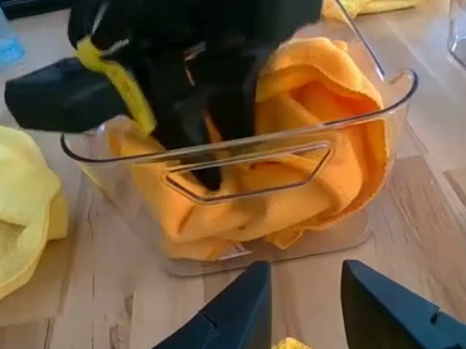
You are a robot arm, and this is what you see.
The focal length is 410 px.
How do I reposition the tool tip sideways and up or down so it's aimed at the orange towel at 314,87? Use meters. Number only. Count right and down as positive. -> [+0.014, -0.039]
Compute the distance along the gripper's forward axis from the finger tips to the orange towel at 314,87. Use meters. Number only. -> 0.138
